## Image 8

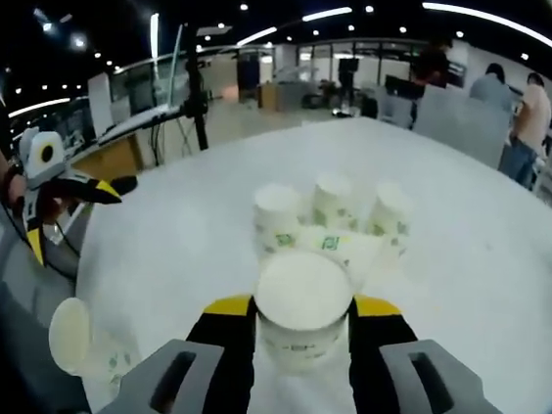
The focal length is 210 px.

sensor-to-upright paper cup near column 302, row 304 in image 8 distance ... 94 mm
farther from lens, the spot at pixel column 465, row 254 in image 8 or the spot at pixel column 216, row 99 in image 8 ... The spot at pixel column 216, row 99 in image 8
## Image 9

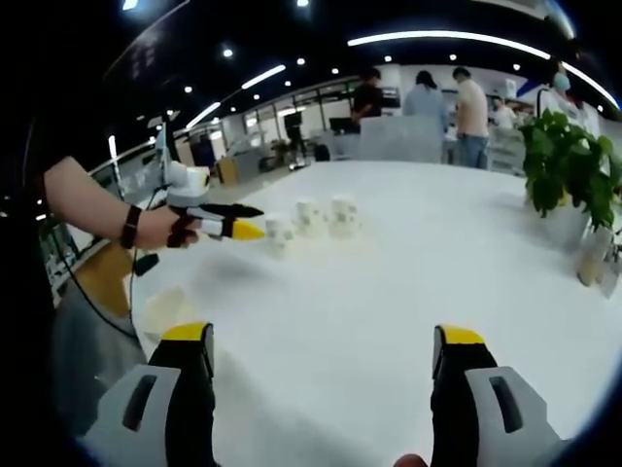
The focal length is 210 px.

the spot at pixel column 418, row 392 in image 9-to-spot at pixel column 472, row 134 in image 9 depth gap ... 1368 mm
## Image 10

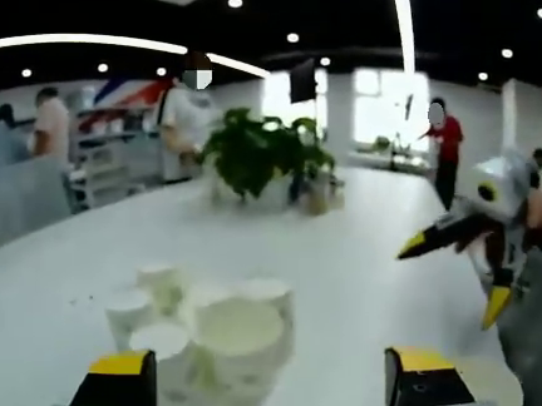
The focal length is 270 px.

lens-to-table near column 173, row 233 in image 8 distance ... 309 mm
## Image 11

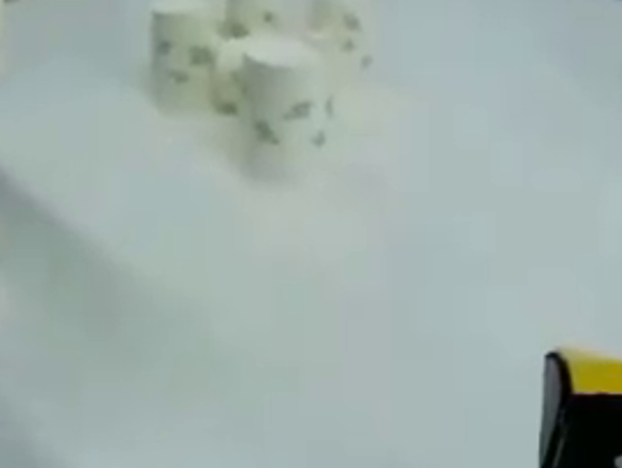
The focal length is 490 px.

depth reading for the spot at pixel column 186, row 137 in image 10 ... 1463 mm
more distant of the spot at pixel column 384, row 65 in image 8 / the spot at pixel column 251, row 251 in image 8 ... The spot at pixel column 384, row 65 in image 8
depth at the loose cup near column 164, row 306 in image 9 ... 182 mm
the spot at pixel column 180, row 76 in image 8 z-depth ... 4167 mm
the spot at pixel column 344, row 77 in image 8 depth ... 3844 mm
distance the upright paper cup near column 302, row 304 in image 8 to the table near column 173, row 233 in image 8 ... 281 mm
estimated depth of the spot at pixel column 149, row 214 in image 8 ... 356 mm
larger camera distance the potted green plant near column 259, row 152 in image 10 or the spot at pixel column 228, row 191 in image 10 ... The spot at pixel column 228, row 191 in image 10
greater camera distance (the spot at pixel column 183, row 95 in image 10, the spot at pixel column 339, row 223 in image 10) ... The spot at pixel column 183, row 95 in image 10
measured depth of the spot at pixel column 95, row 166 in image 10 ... 2038 mm
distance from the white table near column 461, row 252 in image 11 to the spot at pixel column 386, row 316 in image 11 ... 69 mm
